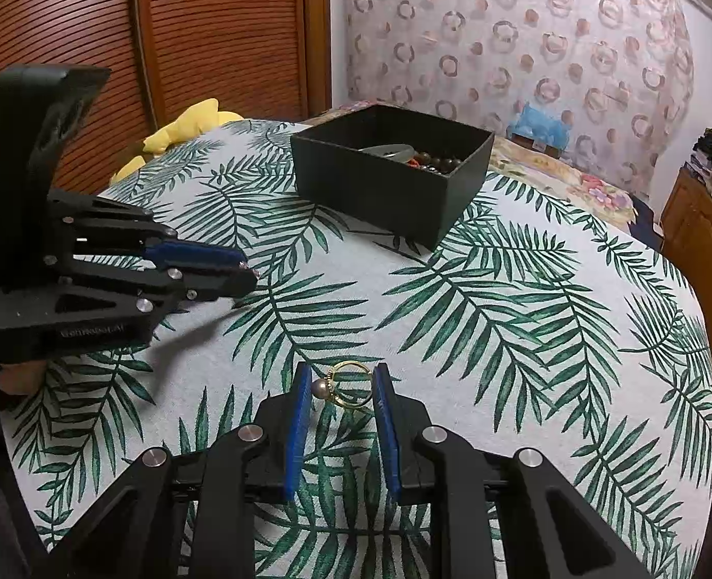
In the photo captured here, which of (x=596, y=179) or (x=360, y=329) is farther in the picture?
(x=596, y=179)

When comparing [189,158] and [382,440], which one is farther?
[189,158]

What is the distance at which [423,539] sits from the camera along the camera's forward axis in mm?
96

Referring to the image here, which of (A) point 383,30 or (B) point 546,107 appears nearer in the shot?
(B) point 546,107

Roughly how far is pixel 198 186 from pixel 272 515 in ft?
0.984

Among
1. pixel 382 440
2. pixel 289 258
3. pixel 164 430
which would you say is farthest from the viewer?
pixel 289 258

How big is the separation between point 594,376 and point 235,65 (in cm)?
124.7

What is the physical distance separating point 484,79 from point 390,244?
1.981 meters

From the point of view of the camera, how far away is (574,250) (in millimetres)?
219

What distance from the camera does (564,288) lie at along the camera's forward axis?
189 millimetres

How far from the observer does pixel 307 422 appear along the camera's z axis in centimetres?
9.4

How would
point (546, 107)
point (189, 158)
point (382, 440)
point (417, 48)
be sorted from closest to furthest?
point (382, 440), point (189, 158), point (546, 107), point (417, 48)

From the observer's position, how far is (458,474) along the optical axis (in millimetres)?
64

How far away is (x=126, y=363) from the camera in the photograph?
0.148 metres

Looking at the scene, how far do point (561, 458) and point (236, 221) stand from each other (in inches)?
10.62

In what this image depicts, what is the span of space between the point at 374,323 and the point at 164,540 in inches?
5.65

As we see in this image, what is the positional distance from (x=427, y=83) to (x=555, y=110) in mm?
842

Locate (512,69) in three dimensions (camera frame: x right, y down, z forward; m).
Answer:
(0.953, -1.318, 1.393)

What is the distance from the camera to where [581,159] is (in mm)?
1466

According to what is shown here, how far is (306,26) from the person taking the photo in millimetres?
1006

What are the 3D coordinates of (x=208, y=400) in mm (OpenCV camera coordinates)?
(-72, 55, 138)

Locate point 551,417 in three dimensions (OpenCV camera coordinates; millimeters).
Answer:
(100, 64, 130)

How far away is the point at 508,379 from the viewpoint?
14.7 cm
